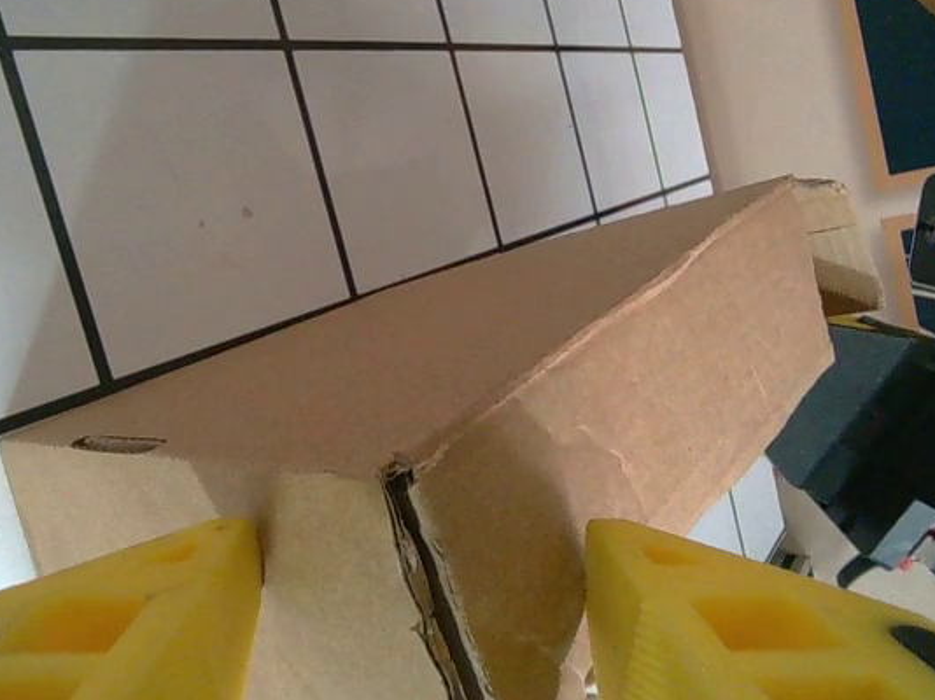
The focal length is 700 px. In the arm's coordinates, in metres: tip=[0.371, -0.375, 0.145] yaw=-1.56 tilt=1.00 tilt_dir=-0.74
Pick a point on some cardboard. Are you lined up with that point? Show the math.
Cardboard: pixel (421, 443)
Where the gripper would land if lowered straight down: (415, 551)
Gap right in the image ≈ -0.013 m
Gap up in the image ≈ 0.015 m
Image right, in the arm's axes = (cos(yaw), sin(yaw)) = (cos(-1.56), sin(-1.56)) = (0.011, -1.000)
Image up, in the arm's axes = (-sin(yaw), cos(yaw)) = (1.000, 0.011)
Move = gap right · image right + gap up · image up = -0.013 · (0.011, -1.000) + 0.015 · (1.000, 0.011) = (0.015, 0.013) m
Goal = tip + move = (0.371, -0.375) + (0.015, 0.013) = (0.386, -0.362) m
Length of the move = √(0.015² + 0.013²) = 0.01985 m
Lined up (within 0.02 m)? 0.01985 < 0.02, so yes
